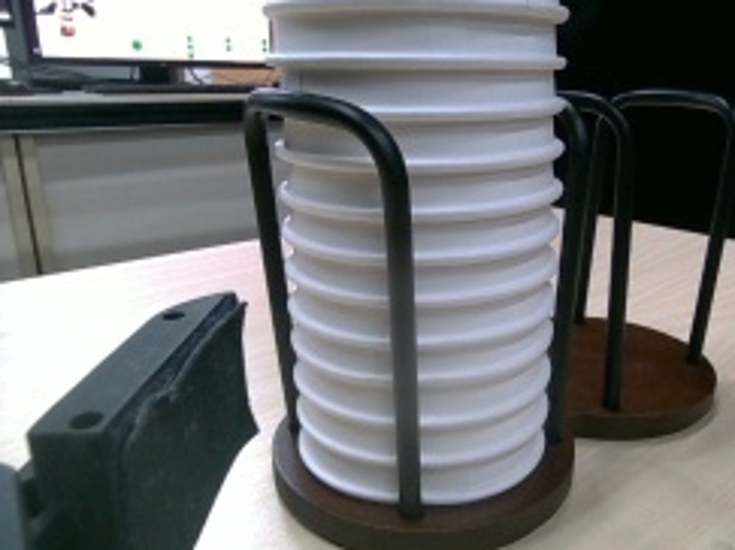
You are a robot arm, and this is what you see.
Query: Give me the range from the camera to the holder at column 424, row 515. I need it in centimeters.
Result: 19.3
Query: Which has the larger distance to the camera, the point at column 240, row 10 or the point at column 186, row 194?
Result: point at column 240, row 10
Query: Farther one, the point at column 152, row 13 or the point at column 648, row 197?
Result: point at column 152, row 13
